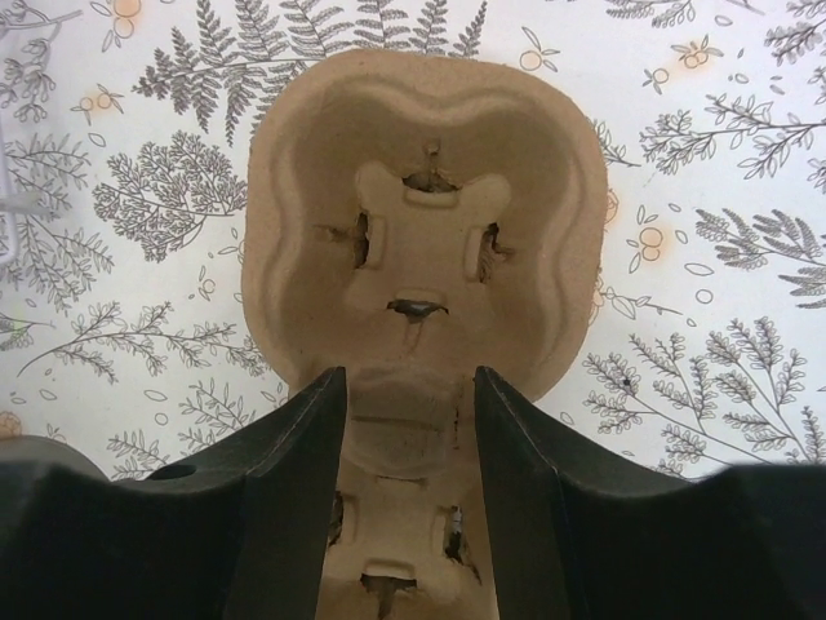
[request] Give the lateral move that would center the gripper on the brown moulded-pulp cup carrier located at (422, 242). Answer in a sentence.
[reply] The lateral shift required before the jaws line up with the brown moulded-pulp cup carrier located at (422, 242) is 4 mm to the right.
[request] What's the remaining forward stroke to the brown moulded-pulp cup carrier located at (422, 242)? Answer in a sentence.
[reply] To be level with the brown moulded-pulp cup carrier located at (422, 242), the gripper must still advance 60 mm.
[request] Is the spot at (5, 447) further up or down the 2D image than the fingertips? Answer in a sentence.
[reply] The spot at (5, 447) is further down in the 2D image.
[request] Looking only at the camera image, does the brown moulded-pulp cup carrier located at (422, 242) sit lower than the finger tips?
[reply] No.
